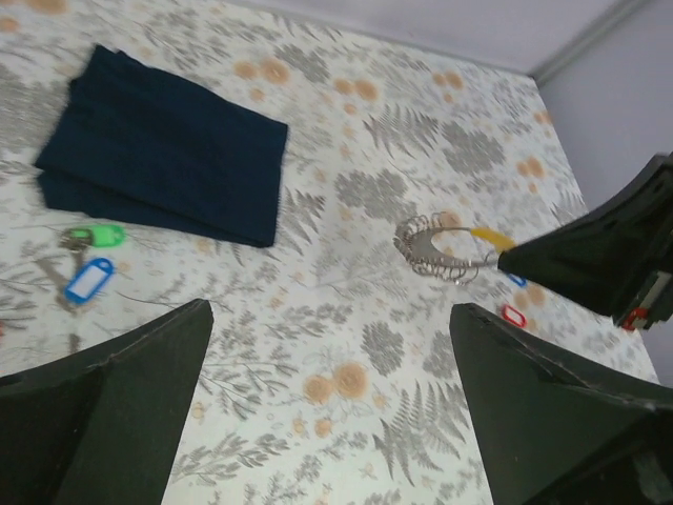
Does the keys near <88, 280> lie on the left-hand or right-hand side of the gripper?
Left.

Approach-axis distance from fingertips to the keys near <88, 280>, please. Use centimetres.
Roughly 13.6 cm.

